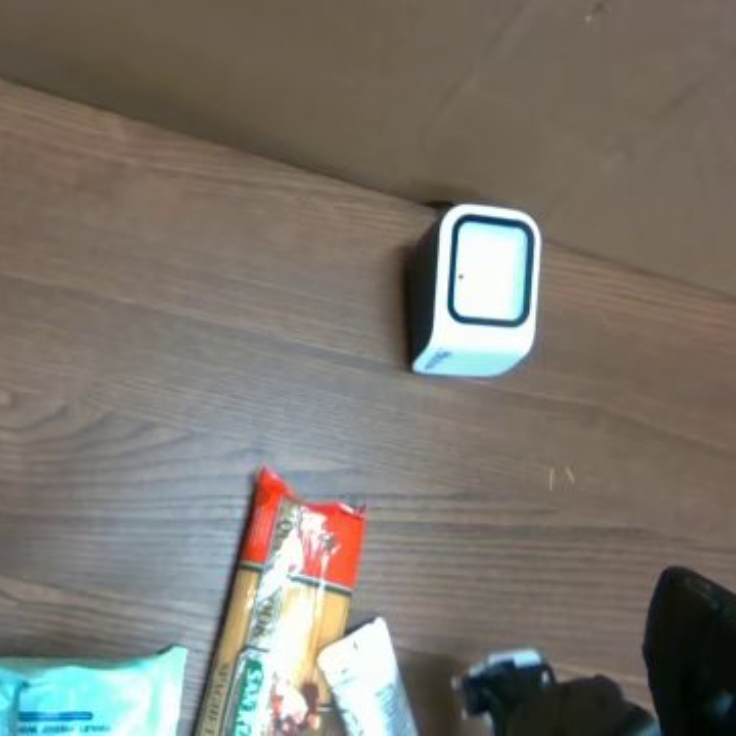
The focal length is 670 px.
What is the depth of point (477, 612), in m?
0.516
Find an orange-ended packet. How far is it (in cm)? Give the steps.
Position in the image: (268, 696)
Edge pixels: (229, 601), (344, 630)
Apparent size = sqrt((344 - 229)^2 + (630 - 601)^2) = 119 px
Physical size ≈ 8.3 cm
Distance from the camera = focal length * physical size / apparent size = 670 * 8.3 / 119 = 46.7 cm
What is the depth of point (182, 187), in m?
0.561
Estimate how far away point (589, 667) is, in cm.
52.6
